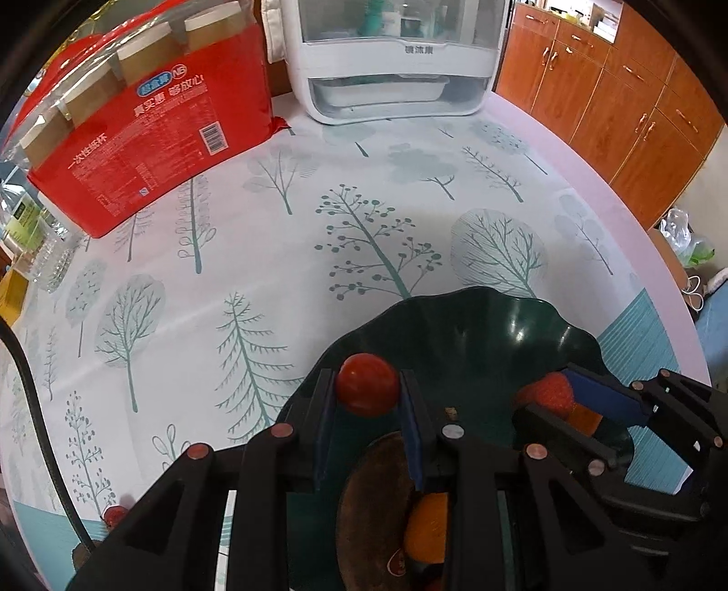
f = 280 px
In the depth comparison of the surface at (175, 208) and the surface at (375, 287), the closer one is the surface at (375, 287).
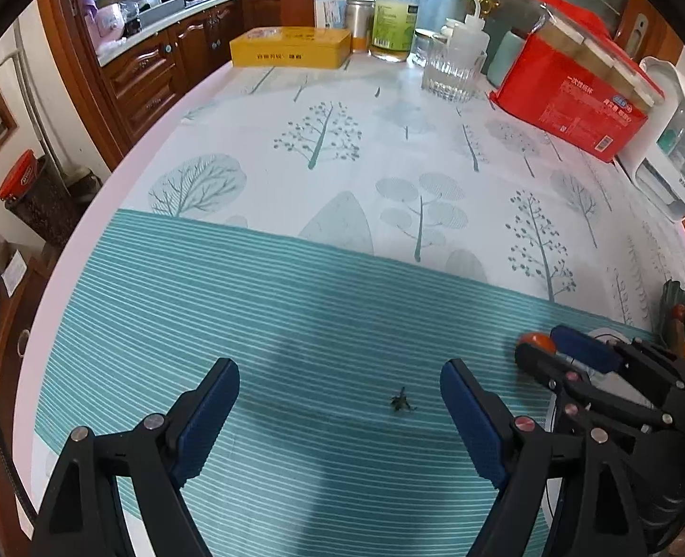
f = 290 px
In the depth comparison of the surface at (399, 433) and the surface at (472, 95), the closer one is the surface at (399, 433).
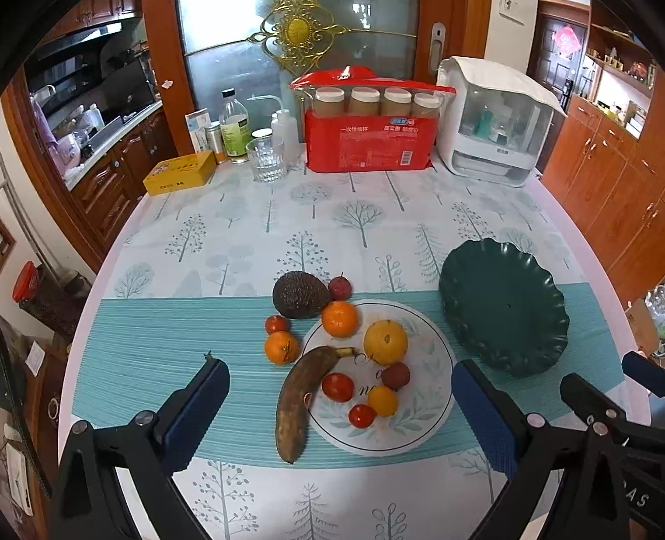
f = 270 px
In the depth comparison of the surface at (141, 319) and the surface at (457, 169), the closer one is the surface at (141, 319).
